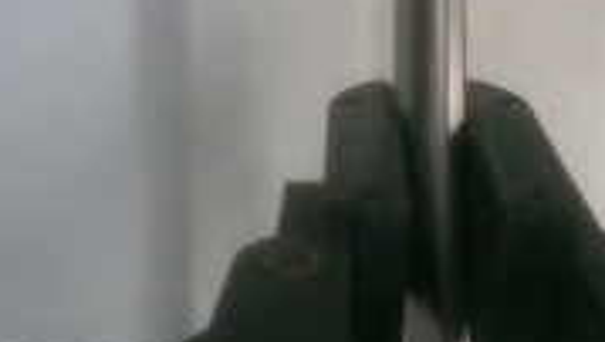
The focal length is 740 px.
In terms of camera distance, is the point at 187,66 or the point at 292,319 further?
the point at 187,66

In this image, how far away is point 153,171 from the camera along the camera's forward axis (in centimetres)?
13.0

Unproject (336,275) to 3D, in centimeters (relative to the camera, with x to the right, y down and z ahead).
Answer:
(0.3, 0.9, 6.8)

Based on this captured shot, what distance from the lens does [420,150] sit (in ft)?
0.265

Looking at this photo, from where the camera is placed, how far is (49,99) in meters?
0.123

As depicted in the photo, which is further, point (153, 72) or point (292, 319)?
point (153, 72)

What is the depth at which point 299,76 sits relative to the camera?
144 millimetres

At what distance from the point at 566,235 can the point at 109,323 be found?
3.19 inches

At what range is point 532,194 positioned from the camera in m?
0.072

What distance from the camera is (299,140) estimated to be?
0.142 metres

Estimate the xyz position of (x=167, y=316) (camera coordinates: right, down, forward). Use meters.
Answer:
(-0.023, 0.024, 0.130)

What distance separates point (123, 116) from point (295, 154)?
33mm

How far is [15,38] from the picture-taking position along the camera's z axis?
121 mm

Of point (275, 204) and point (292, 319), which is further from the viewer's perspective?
point (275, 204)

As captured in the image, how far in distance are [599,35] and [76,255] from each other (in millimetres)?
137

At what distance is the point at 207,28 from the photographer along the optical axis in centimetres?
13.6

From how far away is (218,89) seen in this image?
0.136 m

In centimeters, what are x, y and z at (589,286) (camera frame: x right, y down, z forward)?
(2.5, 1.0, 6.4)
